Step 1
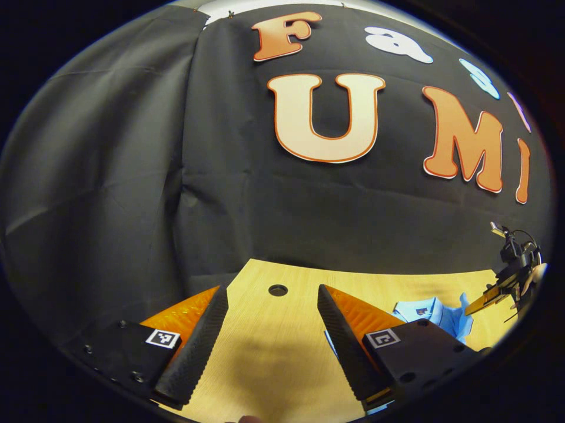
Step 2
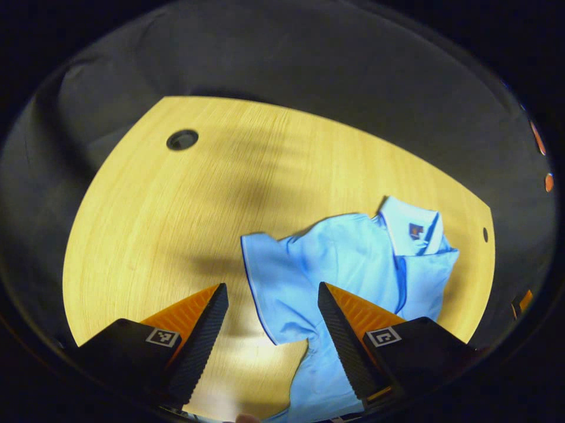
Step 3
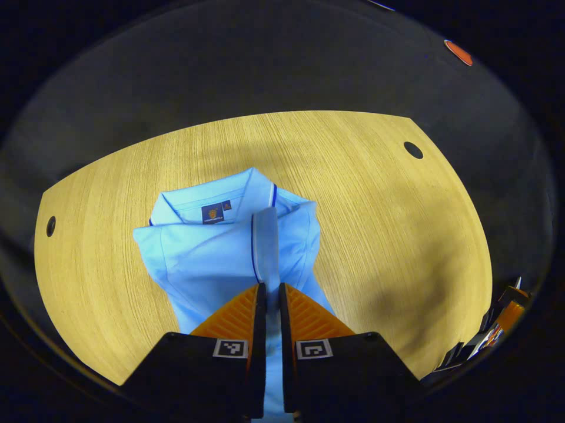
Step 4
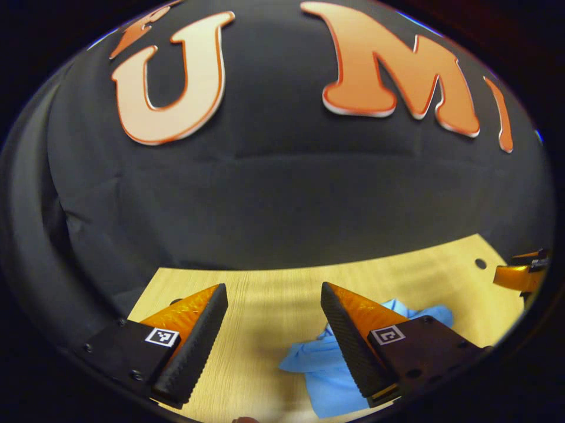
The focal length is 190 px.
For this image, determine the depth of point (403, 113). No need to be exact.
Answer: Approx. 10 in
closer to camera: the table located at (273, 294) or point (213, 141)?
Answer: Point (213, 141)
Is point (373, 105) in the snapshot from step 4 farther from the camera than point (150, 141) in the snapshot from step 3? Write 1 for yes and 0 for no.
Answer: 0
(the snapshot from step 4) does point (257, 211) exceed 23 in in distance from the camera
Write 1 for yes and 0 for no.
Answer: 0
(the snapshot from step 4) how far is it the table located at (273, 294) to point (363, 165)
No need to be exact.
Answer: Approx. 14 in
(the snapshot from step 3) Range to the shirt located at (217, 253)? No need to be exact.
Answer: Approx. 7 in
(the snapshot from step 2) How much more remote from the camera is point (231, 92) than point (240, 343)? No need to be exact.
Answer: Approx. 5 in
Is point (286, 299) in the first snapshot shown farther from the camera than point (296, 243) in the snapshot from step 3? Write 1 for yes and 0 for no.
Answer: 1
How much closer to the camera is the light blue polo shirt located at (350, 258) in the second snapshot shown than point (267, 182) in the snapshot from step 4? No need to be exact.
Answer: 3 in
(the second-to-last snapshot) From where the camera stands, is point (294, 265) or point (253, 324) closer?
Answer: Point (253, 324)
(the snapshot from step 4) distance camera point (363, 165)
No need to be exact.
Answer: Approx. 12 in
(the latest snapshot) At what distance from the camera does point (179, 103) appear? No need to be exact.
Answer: Approx. 10 in
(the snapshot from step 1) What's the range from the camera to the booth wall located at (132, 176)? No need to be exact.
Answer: Approx. 14 in
